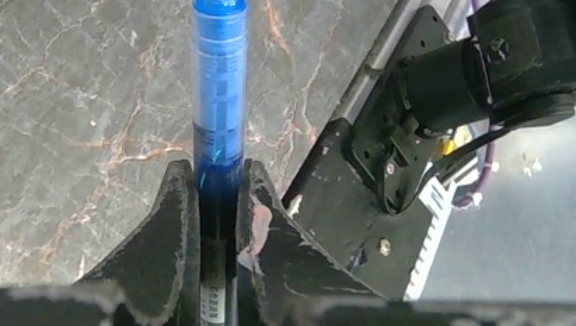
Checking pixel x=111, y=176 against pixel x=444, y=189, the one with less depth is pixel x=111, y=176.
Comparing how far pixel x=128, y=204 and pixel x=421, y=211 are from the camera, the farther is pixel x=421, y=211.
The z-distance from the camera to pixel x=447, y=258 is 19 in.
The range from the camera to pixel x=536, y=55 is 15 in.
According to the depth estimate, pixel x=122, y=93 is 12 in from the camera.
